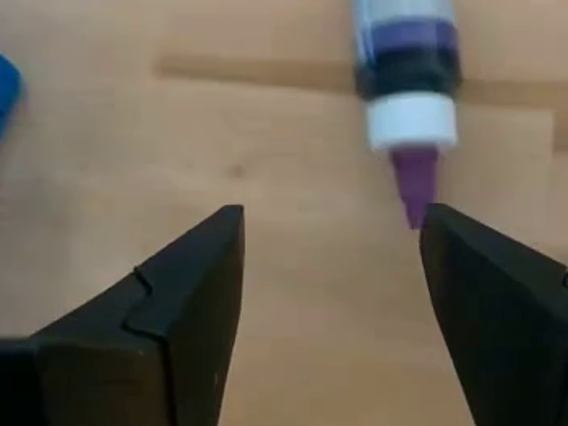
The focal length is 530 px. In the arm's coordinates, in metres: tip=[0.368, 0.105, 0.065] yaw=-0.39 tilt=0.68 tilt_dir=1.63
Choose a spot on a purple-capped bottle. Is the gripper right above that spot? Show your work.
Purple-capped bottle: pixel (406, 36)
Spot straight below the gripper: (401, 250)
Offset right in the image ≈ 0.009 m
Offset up in the image ≈ 0.062 m
Image right, in the arm's axes = (cos(yaw), sin(yaw)) = (cos(-0.39), sin(-0.39)) = (0.925, -0.380)
Image up, in the arm's axes = (-sin(yaw), cos(yaw)) = (0.380, 0.925)
Move = offset right × image right + offset up × image up = 0.009 × (0.925, -0.380) + 0.062 × (0.380, 0.925) = (0.032, 0.054) m
New position = tip + move = (0.368, 0.105) + (0.032, 0.054) = (0.400, 0.159) m
Distance to move = √(0.032² + 0.054²) = 0.063 m
Lined up (within 0.02 m)? 0.063 ≥ 0.02, so no
